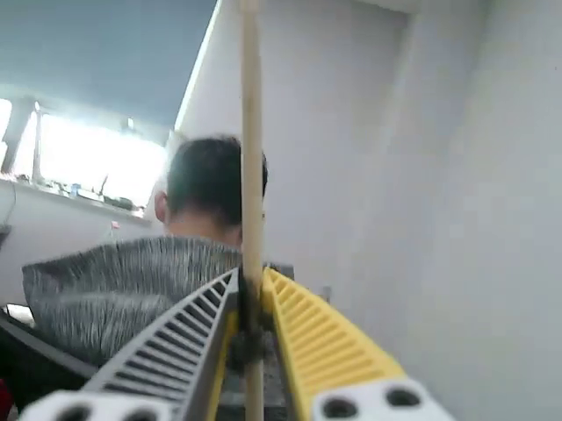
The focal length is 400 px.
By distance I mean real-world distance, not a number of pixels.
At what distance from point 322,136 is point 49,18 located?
1.599 meters

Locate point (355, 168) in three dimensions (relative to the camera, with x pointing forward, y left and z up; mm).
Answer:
(2028, -426, 189)

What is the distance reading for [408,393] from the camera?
0.246ft

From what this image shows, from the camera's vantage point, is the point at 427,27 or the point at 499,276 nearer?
the point at 499,276

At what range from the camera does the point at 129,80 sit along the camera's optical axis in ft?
7.082

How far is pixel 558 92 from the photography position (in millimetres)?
1300

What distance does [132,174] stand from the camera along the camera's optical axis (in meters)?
2.204

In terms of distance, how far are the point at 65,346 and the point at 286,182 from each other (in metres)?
1.586

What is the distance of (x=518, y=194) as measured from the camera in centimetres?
133.2

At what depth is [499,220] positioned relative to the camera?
138.0 centimetres

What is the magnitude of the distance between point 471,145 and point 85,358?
1654 millimetres

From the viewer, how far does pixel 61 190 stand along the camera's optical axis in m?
2.169

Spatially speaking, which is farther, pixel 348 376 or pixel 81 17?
pixel 81 17

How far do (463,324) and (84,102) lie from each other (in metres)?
2.063

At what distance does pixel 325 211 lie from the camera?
6.538 ft

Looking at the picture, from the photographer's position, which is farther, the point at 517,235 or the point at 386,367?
the point at 517,235

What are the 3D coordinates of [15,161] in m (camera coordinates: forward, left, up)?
(2.153, 1.377, 0.237)
